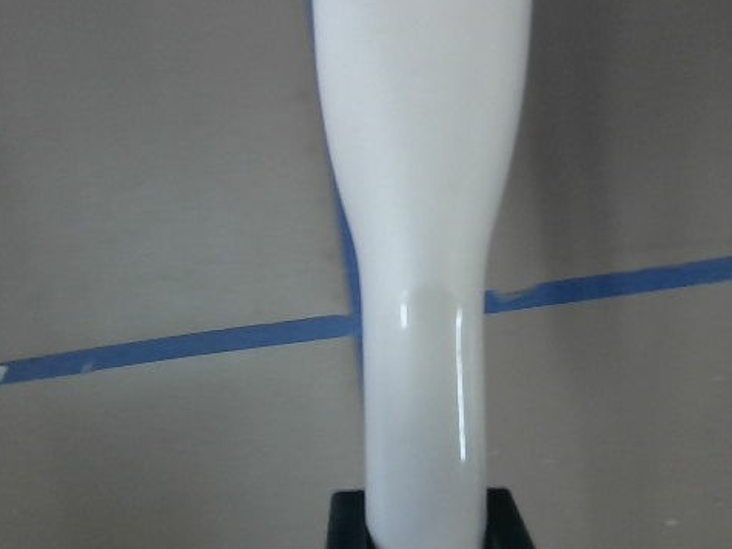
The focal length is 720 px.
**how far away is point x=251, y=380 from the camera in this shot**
Maybe 30.2 cm.

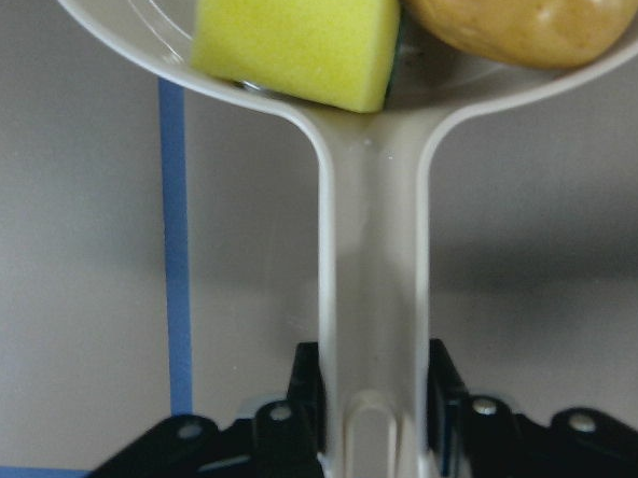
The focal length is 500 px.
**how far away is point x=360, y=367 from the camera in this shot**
Maybe 15.5 cm.

